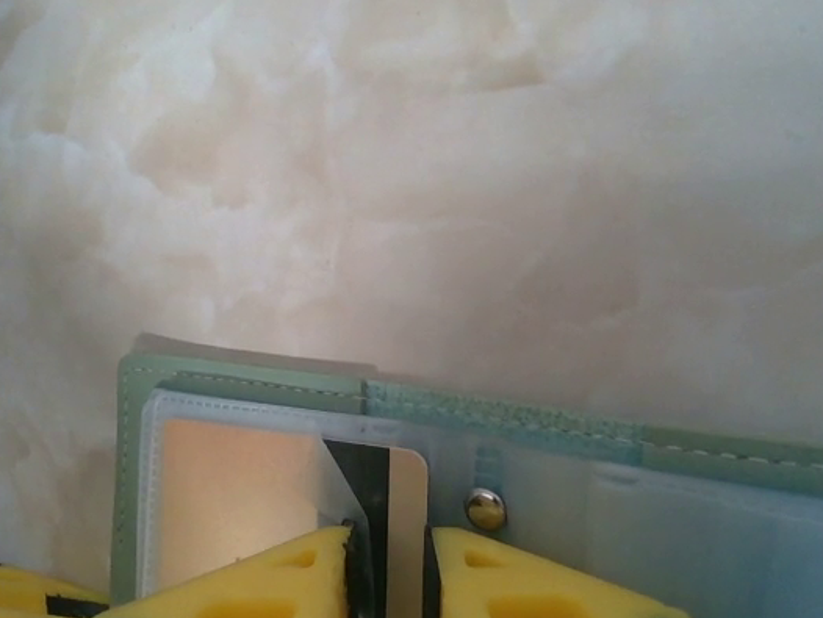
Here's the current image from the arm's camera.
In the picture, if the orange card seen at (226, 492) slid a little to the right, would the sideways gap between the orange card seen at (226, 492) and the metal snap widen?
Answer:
No
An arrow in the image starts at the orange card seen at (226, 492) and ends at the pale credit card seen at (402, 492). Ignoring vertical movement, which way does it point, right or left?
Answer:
Right
